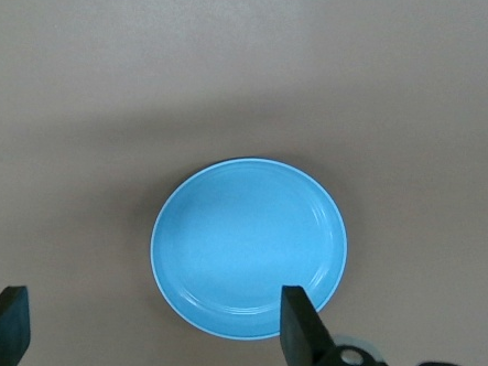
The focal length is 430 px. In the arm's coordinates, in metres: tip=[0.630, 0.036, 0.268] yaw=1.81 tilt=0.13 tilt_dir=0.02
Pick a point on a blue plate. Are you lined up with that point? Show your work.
Blue plate: pixel (248, 246)
Going straight down, the gripper lands at: (180, 138)
Error right in the picture: about 0.070 m
Error up in the picture: about -0.116 m
Picture right, in the arm's axes = (cos(yaw), sin(yaw)) = (cos(1.81), sin(1.81)) = (-0.237, 0.972)
Picture up, in the arm's axes = (-sin(yaw), cos(yaw)) = (-0.972, -0.237)
Move = error right * picture right + error up * picture up = 0.070 * (-0.237, 0.972) + (-0.116) * (-0.972, -0.237) = (0.096, 0.096) m
Goal = tip + move = (0.630, 0.036) + (0.096, 0.096) = (0.726, 0.132) m
Distance to move = sqrt(0.096^2 + 0.096^2) = 0.136 m
Lined up (within 0.02 m)? 0.136 >= 0.02, so no
